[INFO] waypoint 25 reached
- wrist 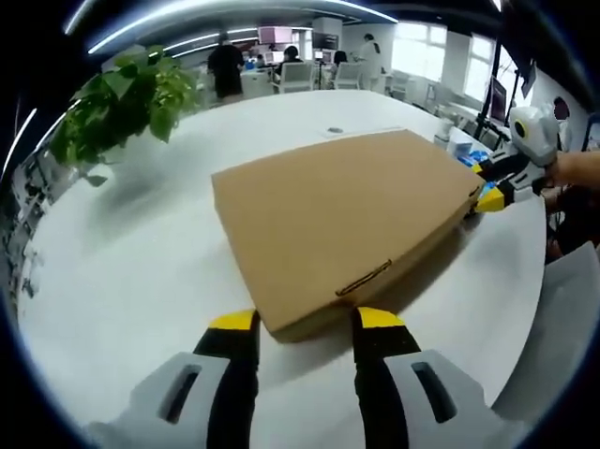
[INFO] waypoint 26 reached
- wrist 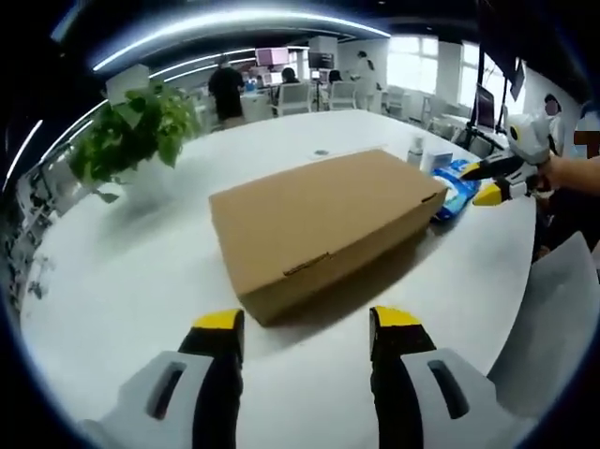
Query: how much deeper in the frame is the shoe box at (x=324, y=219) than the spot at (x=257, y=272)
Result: The shoe box at (x=324, y=219) is 43 mm farther back.
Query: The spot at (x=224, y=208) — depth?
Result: It's roughly 212 mm from the lens.
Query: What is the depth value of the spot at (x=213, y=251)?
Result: Maybe 280 mm.
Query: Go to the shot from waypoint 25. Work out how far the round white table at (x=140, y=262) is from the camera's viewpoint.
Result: About 202 mm from the camera.
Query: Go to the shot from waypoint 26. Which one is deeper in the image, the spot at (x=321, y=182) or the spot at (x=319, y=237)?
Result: The spot at (x=321, y=182) is deeper.
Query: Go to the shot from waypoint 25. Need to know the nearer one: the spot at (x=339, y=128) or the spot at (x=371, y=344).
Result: The spot at (x=371, y=344) is closer.
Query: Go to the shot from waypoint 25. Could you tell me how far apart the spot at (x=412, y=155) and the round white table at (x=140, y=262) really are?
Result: About 380 mm, straight-line.
